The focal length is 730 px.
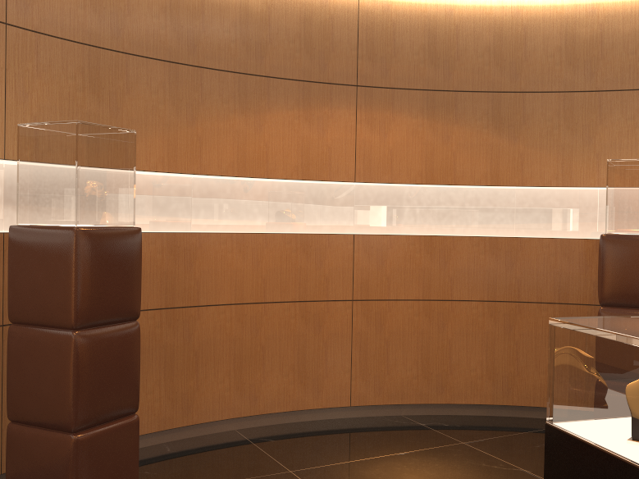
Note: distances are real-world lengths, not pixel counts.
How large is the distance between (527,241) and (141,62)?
10.4ft

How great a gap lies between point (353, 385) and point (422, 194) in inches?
62.7

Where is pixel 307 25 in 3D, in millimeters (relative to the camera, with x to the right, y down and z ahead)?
(-91, -1608, 5475)

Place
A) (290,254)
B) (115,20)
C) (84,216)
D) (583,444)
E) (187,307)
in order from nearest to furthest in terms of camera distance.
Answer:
(583,444), (84,216), (115,20), (187,307), (290,254)

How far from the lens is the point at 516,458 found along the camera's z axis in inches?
188

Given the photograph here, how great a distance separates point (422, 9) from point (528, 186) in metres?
1.63

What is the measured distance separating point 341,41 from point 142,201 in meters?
1.98

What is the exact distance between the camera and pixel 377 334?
5710mm

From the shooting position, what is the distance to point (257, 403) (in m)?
5.41

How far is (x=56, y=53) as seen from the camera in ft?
14.3

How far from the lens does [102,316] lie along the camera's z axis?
11.8 ft

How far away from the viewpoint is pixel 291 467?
459 centimetres

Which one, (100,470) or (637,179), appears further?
(637,179)

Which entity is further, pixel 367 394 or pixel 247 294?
pixel 367 394

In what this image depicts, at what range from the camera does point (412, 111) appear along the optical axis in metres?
5.70

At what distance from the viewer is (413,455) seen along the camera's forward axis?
482 cm

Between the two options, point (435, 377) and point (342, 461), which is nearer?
point (342, 461)

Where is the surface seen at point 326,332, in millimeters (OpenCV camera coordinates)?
(52, 716, 5606)

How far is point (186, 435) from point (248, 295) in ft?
3.50

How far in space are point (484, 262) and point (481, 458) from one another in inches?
63.5

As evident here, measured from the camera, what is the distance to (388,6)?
5.65 meters

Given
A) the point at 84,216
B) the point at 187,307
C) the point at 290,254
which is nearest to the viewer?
the point at 84,216

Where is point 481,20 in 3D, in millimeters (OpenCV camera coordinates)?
(1287, -1739, 5697)
